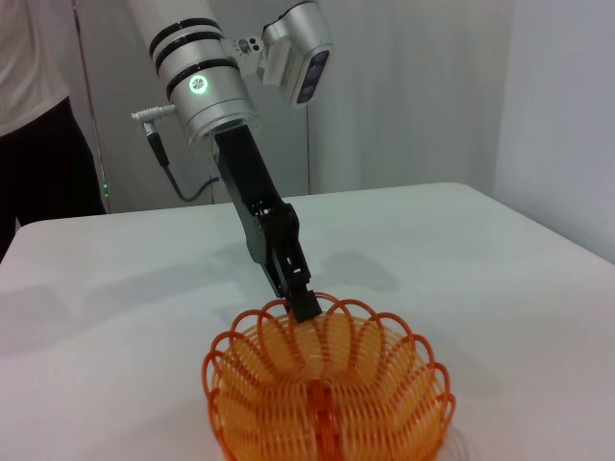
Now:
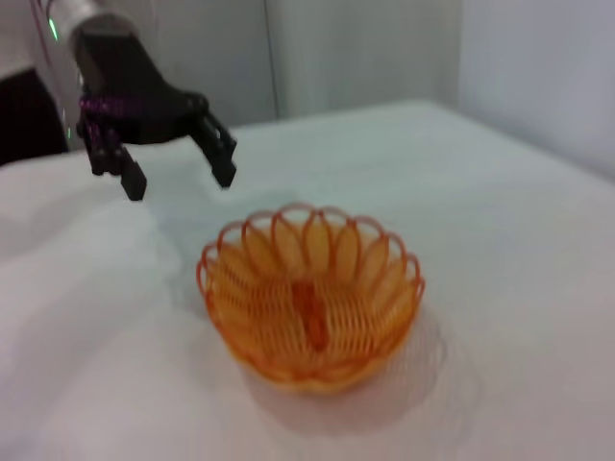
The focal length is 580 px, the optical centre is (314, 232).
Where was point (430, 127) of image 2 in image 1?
[465, 210]
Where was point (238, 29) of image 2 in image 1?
[278, 97]
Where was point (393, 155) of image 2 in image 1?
[425, 238]
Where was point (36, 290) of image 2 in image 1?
[39, 368]
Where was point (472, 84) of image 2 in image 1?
[510, 167]
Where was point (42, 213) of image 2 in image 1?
[59, 281]
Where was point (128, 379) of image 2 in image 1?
out of view
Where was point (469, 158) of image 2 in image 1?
[505, 247]
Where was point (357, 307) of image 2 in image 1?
[378, 418]
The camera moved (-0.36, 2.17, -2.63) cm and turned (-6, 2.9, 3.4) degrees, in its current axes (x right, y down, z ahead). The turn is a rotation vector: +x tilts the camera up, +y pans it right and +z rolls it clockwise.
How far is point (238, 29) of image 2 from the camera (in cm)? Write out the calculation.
Same point in image 1: (278, 97)
Lens distortion: small
Corrected for the turn = (278, 97) rotated by (6, -2.9, -3.4) degrees = (237, 34)
Parallax in y = 34 - 29 = 5 px, too small to triangulate
Depth by eye: about 204.3 cm
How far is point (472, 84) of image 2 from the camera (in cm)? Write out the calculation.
Same point in image 1: (510, 167)
Lens distortion: small
Corrected for the turn = (510, 167) rotated by (6, -2.9, -3.4) degrees = (475, 95)
Parallax in y = 95 - 84 = 11 px
Pixels from centre = 95 - 232 = -137 px
Depth = (focal length * move down - pixels from centre * move ahead) / parallax = (580 * 2.17 - (-137) * (-2.63)) / 11 = (1258.6 - 360.31) / 11 = 898.29 / 11 = 81.7 cm
